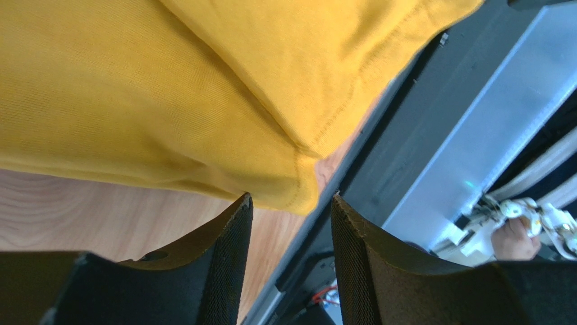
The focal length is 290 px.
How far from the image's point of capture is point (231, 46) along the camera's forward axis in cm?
10.1

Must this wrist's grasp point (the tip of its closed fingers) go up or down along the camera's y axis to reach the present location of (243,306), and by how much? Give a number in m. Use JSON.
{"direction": "down", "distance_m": 0.107}

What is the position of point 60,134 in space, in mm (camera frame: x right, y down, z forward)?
(-74, -10, 93)

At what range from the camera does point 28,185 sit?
3.90 inches

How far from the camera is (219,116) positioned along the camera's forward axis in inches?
4.77

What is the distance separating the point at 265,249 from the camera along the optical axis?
22.3cm

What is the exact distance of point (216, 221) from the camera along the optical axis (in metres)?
0.105

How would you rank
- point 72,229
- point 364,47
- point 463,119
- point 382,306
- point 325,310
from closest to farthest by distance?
point 382,306 → point 72,229 → point 364,47 → point 463,119 → point 325,310

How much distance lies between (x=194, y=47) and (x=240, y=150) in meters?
0.047

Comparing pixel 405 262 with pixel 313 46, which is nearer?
pixel 405 262

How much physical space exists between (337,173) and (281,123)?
101 mm

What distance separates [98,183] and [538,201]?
3.143 feet

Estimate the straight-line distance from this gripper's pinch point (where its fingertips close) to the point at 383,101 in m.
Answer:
0.106

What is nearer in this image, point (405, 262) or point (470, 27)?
point (405, 262)

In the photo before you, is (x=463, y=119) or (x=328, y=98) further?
(x=463, y=119)

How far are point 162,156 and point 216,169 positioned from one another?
0.024m

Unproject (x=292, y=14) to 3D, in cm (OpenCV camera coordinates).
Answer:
(0.0, -5.9, 11.3)

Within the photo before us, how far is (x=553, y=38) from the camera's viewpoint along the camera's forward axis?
1.024ft

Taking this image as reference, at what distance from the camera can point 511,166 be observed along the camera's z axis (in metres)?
0.782

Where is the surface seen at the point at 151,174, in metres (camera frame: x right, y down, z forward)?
(-0.058, 0.004, 0.120)

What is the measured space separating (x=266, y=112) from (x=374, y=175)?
15.1 centimetres

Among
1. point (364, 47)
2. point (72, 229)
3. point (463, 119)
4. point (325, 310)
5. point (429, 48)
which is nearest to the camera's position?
point (72, 229)

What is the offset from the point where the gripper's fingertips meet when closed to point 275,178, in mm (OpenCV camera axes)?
(-8, -12, 1)

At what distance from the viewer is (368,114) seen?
0.201m

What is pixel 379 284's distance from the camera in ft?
0.220

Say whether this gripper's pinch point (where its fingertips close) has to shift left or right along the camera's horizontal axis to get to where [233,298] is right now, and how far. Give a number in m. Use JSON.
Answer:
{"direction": "left", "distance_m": 0.020}

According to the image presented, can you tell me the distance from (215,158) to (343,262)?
0.226 ft
